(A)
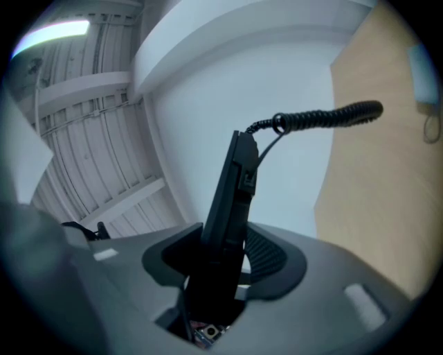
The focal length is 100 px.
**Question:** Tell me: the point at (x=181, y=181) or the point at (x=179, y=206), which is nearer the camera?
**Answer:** point at (x=181, y=181)

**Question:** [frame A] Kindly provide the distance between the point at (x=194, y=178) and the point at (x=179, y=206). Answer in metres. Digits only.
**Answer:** 0.73

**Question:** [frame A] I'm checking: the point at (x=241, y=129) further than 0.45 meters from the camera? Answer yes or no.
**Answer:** Yes

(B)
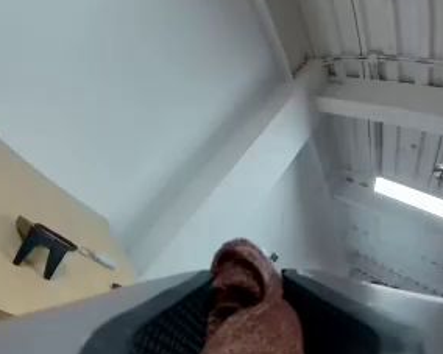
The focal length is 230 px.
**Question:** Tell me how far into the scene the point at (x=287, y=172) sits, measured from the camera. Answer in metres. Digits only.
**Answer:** 2.39

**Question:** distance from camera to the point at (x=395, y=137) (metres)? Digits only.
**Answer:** 1.91

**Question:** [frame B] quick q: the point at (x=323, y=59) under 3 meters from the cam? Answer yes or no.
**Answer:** Yes

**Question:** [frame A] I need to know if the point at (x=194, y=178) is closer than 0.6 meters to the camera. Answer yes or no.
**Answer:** No

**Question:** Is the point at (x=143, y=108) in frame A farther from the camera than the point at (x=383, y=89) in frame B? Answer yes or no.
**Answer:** No

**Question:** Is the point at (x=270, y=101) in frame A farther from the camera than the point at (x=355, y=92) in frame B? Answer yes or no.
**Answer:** No

